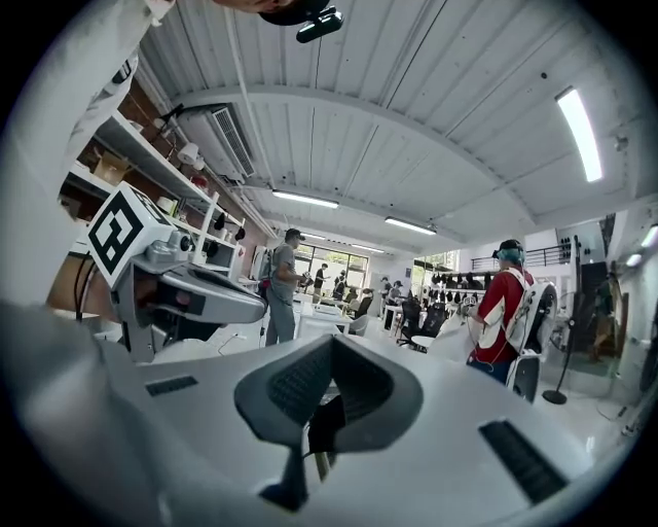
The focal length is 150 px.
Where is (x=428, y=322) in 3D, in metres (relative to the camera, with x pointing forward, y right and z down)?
(2.706, 1.887, 1.285)

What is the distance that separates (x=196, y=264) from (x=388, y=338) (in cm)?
411.9

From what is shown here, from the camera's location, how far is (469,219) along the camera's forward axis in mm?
2599

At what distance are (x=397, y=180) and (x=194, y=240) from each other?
299.7 cm

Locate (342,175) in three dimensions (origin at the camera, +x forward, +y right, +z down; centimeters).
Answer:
(236.1, 13.7, -137.5)

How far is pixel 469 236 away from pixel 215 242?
17.842 ft

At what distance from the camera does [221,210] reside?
1.848 meters

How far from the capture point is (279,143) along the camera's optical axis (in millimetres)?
1800

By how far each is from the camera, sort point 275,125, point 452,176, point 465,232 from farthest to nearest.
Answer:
point 465,232 → point 452,176 → point 275,125

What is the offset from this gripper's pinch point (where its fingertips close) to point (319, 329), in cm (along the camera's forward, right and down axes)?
(164.8, -17.7, 80.0)

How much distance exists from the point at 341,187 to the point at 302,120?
4.668 feet

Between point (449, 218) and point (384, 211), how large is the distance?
1.467 m

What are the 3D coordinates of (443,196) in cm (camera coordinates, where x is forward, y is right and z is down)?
(220.3, 185.6, -107.0)

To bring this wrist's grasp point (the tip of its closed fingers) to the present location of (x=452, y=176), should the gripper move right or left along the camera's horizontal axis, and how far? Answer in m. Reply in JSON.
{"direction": "right", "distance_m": 1.682}

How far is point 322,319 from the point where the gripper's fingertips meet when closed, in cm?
161.2

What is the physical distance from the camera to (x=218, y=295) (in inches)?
4.43

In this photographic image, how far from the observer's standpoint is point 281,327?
1.480m

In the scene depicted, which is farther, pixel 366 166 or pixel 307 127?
pixel 366 166

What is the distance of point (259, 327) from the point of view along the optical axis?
2.610 meters

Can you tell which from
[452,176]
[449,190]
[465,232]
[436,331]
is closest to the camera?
[452,176]

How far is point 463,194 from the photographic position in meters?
1.978

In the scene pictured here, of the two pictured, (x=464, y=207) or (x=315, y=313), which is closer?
(x=315, y=313)

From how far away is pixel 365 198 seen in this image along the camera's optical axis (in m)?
2.902

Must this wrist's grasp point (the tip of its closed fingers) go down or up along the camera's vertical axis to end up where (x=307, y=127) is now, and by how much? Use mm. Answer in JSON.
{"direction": "up", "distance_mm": 1622}

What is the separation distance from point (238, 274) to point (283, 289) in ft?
7.081

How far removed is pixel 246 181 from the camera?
267.0 centimetres

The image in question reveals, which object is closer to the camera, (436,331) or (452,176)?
(452,176)
